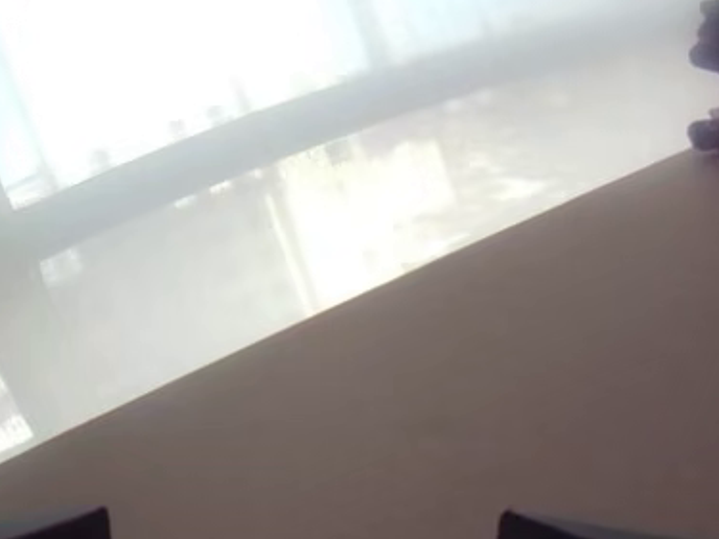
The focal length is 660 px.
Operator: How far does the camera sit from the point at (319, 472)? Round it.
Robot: roughly 0.34 m
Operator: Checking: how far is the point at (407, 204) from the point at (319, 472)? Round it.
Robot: roughly 0.47 m
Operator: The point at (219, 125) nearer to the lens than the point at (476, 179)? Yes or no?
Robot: yes
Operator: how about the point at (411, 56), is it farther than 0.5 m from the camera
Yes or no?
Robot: yes
